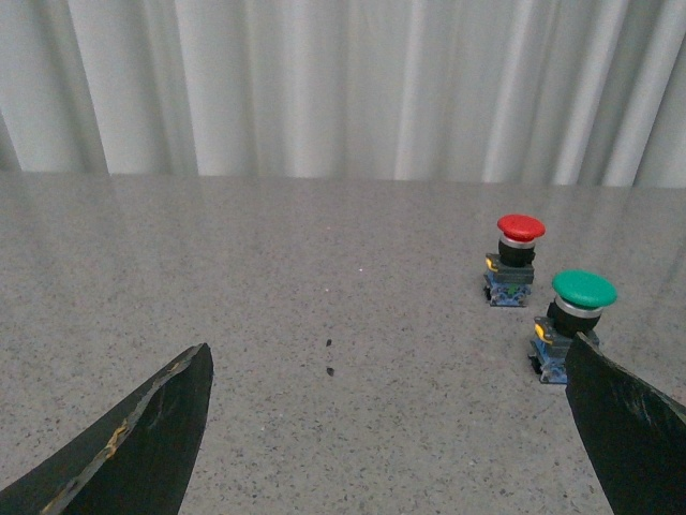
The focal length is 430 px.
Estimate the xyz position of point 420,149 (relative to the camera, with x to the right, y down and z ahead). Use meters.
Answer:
(0.121, -0.176, 0.661)

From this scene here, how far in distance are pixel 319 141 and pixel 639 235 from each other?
451mm

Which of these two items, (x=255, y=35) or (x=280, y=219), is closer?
(x=280, y=219)

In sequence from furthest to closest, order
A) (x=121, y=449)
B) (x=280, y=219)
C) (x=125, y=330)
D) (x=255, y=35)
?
(x=255, y=35)
(x=280, y=219)
(x=125, y=330)
(x=121, y=449)

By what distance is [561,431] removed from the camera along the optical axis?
10.37 inches

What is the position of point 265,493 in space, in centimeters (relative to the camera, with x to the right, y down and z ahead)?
(-4.1, 12.2, 22.7)

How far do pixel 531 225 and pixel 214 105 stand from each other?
1.644 feet

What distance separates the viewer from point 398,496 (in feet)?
0.742

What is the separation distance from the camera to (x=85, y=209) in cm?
58.2

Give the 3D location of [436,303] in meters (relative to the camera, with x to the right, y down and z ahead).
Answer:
(0.085, 0.035, 0.387)

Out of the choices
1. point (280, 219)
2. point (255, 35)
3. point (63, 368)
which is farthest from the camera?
point (255, 35)

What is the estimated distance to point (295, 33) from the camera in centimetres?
59.0

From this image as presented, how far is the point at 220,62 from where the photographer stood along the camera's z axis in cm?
62.1

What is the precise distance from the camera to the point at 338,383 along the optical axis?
0.299 m

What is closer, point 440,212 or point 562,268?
point 562,268

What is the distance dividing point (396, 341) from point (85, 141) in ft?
2.138

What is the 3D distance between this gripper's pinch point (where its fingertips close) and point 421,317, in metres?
0.275

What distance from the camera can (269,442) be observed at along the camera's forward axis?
256 millimetres

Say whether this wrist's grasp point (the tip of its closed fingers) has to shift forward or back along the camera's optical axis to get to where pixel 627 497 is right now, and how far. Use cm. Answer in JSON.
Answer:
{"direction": "back", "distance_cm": 2.1}

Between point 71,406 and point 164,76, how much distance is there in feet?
1.760

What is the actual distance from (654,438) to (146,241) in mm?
509

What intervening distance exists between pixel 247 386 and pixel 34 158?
64.0cm

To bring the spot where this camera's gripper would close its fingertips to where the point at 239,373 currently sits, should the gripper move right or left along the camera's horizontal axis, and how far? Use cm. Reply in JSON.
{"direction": "left", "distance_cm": 8.3}

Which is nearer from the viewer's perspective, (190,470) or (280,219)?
(190,470)

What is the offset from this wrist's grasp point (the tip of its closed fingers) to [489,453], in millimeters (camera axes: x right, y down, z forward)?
(77, 90, 147)

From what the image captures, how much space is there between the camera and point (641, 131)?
63.6cm

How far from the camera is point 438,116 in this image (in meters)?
0.646
